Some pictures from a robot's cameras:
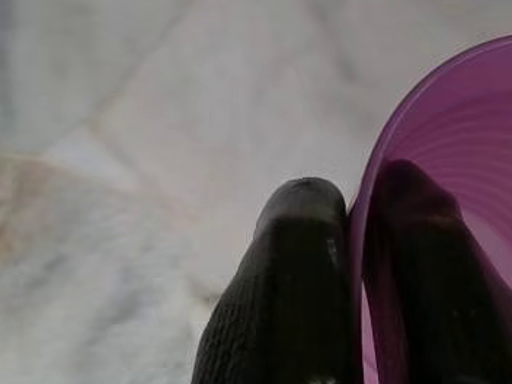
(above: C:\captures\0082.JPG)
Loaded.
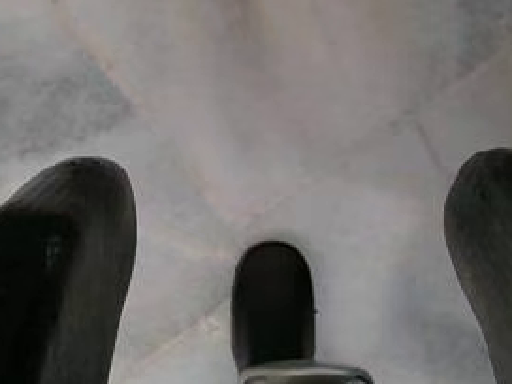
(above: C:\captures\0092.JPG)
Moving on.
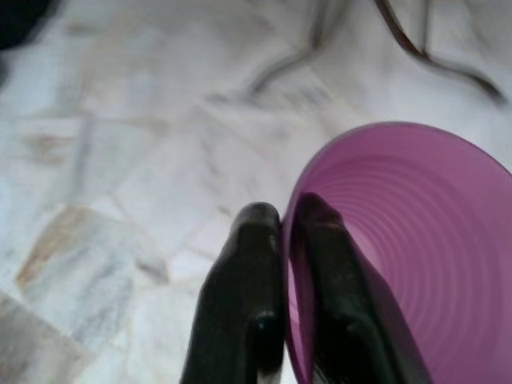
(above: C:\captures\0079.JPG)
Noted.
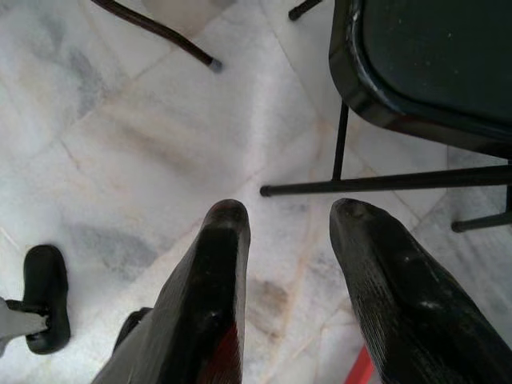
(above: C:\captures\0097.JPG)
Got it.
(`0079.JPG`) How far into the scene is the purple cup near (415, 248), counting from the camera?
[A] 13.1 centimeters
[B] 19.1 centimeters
[A] 13.1 centimeters
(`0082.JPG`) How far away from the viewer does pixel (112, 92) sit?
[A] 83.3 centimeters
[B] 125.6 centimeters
[A] 83.3 centimeters
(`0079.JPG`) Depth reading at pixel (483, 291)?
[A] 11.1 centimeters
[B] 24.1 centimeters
[A] 11.1 centimeters
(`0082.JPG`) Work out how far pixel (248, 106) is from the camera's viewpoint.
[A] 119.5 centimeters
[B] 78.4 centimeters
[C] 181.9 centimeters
[B] 78.4 centimeters
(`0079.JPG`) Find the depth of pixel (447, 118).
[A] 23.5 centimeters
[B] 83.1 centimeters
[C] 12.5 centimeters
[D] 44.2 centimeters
[B] 83.1 centimeters
